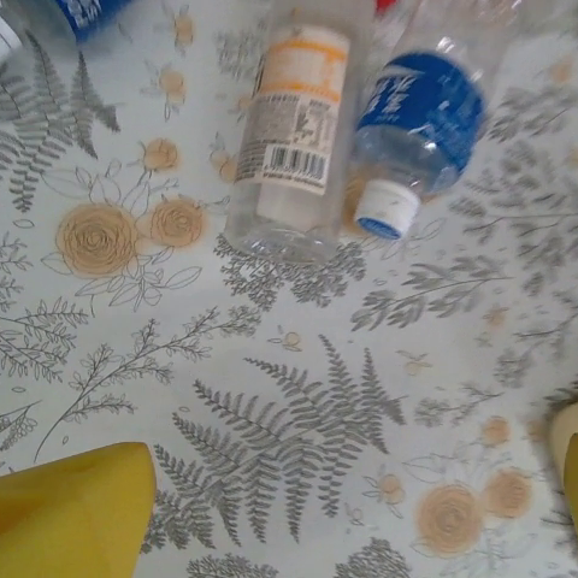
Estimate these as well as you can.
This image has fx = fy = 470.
Lining up the fingers on the white-and-orange labelled bottle at <289, 127> means moving them 0.029 metres to the left and 0.045 metres up.
The white-and-orange labelled bottle at <289, 127> is at a depth of 0.220 metres.
Aligning the claw with the blue-labelled bottle at <416, 127> in the tool frame takes 0.031 metres to the right and 0.043 metres up.
The distance between the lens and the blue-labelled bottle at <416, 127> is 0.230 metres.
